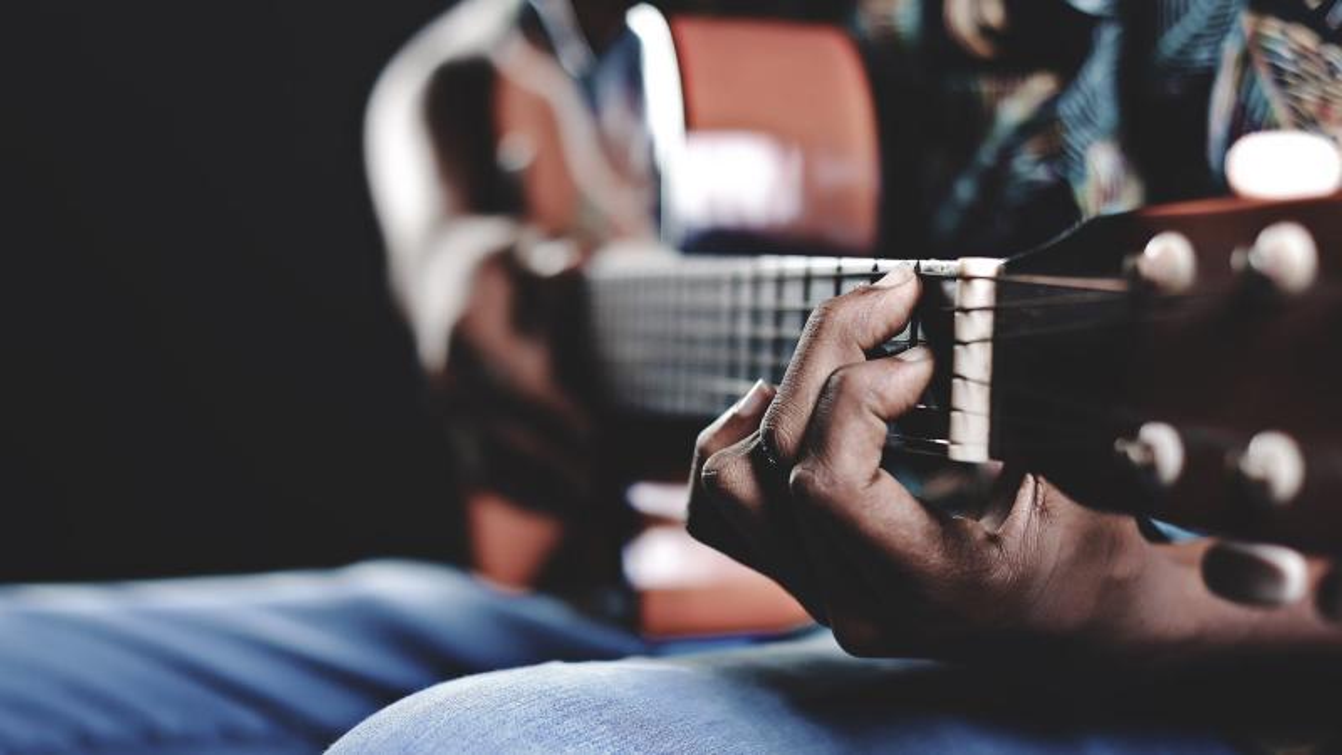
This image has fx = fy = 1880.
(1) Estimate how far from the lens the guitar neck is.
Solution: I'd estimate 68.8 cm.
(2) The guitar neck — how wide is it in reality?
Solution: Close to 5.6 cm.
